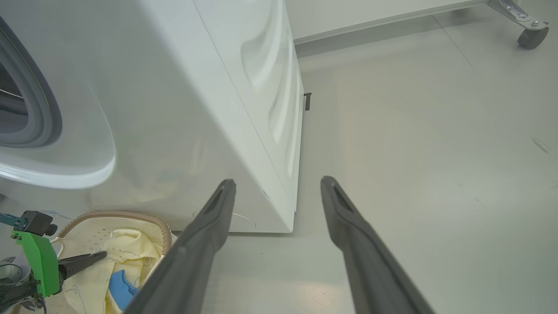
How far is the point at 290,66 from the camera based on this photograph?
0.487 meters

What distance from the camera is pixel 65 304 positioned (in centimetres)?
35.8

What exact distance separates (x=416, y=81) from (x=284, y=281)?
1.940 feet

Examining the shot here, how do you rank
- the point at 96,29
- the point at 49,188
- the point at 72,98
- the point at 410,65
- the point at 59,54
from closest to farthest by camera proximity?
the point at 96,29 < the point at 59,54 < the point at 72,98 < the point at 49,188 < the point at 410,65

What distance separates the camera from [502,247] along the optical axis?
0.312 meters

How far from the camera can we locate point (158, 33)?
127mm

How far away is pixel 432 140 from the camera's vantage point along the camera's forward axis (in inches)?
18.08

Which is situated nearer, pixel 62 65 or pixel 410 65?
pixel 62 65

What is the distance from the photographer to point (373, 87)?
23.87 inches

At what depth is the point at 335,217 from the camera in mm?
85

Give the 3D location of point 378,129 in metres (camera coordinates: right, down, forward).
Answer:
(0.236, -0.062, 0.513)

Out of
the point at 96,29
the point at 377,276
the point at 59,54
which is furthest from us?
the point at 59,54

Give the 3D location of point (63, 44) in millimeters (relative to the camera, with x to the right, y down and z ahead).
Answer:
(-144, -74, 132)

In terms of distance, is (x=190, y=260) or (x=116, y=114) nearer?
(x=190, y=260)

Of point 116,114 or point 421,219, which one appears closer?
point 116,114

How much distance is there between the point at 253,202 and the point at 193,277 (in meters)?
0.236

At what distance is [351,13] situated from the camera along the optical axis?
2.053ft

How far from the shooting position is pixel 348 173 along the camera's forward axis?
1.516 ft

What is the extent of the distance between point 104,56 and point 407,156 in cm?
50.5

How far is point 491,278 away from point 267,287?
0.341 m

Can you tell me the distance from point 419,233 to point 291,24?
0.642m

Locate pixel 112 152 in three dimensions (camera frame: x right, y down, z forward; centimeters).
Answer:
(-19.5, -0.3, 24.1)

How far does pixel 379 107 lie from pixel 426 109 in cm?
10.7
